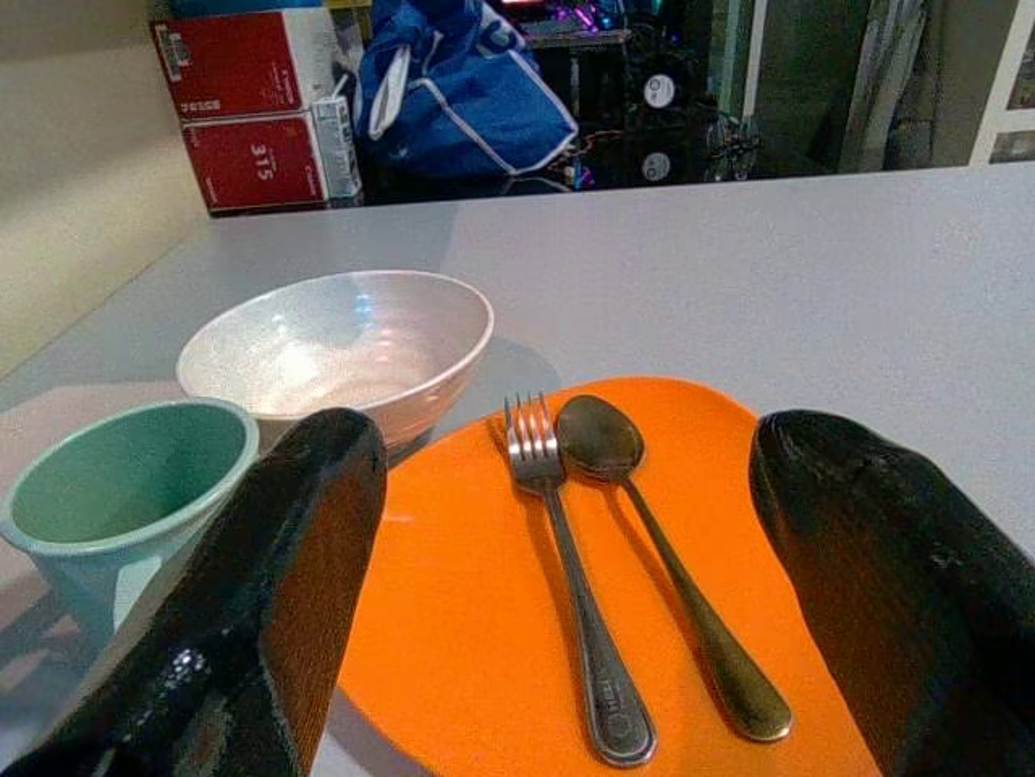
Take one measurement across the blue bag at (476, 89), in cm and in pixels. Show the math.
True span ≈ 23.4 cm
Endpoints: (361, 89), (547, 89)
Apparent span = 547 − 361 = 186 px
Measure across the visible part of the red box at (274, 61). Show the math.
True span ≈ 19.4 cm
Endpoints: (164, 71), (335, 56)
Apparent span = √((335 − 164)² + (71 − 56)²) = 172 px
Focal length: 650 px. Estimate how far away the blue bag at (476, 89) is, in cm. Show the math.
Depth = focal length × true span ÷ apparent span = 650 × 23.4 ÷ 186 = 81.8 cm
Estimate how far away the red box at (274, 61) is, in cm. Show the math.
Depth = focal length × true span ÷ apparent span = 650 × 19.4 ÷ 172 = 73.3 cm
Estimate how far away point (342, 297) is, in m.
0.38
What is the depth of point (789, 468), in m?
0.09
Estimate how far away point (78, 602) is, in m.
0.20
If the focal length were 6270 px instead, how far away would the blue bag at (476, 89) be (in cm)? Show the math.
Depth = focal length × true span ÷ apparent span = 6270 × 23.4 ÷ 186 = 788.8 cm
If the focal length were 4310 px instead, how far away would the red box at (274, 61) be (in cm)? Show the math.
Depth = focal length × true span ÷ apparent span = 4310 × 19.4 ÷ 172 = 486.1 cm
